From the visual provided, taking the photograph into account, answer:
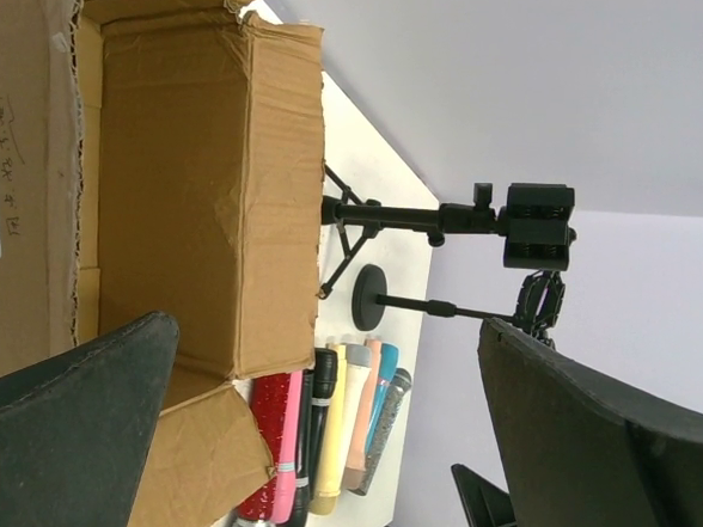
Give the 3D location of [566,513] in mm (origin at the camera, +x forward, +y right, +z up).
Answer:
(90, 37, -44)

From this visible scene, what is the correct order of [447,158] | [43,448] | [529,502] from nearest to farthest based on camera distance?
[43,448], [529,502], [447,158]

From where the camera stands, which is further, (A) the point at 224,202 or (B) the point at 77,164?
(A) the point at 224,202

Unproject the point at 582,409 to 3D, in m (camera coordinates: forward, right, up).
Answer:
(0.084, 0.037, -0.024)

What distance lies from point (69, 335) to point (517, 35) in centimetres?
52.8

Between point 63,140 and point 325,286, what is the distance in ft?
1.73

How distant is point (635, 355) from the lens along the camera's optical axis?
100.7 cm

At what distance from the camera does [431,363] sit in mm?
1160

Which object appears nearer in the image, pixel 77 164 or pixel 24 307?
pixel 77 164

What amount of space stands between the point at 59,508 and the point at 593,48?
0.62 m

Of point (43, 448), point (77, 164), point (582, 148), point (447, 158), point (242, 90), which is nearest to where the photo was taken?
point (43, 448)

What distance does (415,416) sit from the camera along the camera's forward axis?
1150mm

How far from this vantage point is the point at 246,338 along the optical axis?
1.120ft

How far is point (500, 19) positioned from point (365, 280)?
42.2 centimetres

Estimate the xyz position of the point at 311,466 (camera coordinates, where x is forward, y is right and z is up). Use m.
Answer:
(0.672, -0.053, -0.266)

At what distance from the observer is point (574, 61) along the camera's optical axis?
580 mm

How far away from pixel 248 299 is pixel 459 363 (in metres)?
0.88

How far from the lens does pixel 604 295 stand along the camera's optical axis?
105.0 centimetres

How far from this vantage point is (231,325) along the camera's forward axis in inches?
13.18

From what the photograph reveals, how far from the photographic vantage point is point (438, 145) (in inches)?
35.18

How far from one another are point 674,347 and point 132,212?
1.00 metres

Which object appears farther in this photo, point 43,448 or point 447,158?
point 447,158

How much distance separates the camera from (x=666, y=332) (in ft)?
3.26
